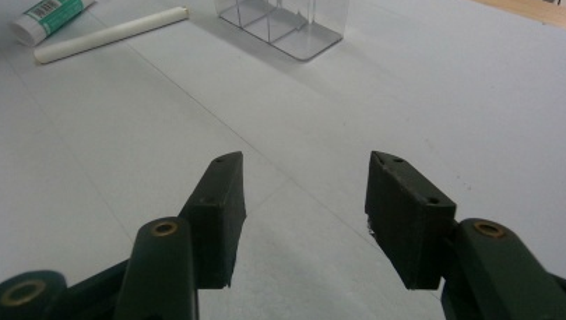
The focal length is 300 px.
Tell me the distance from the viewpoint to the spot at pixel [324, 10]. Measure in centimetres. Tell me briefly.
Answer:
About 24.4 cm.
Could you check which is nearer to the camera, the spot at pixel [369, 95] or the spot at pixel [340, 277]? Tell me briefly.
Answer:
The spot at pixel [340, 277], by the look of it.
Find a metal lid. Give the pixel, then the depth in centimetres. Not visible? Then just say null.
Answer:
null
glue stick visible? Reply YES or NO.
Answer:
YES.
